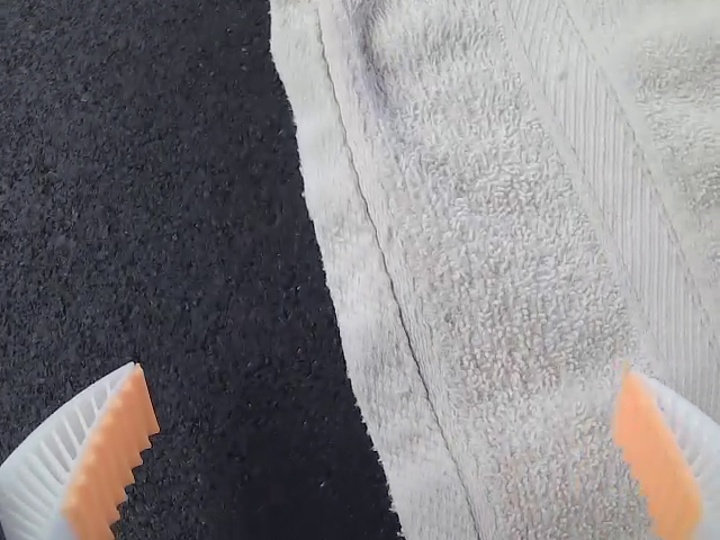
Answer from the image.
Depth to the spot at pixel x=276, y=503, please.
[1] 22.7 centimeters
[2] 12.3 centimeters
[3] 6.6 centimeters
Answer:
2
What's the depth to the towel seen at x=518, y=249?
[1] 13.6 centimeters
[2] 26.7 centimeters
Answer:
1
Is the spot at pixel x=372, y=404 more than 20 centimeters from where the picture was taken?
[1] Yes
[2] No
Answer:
2
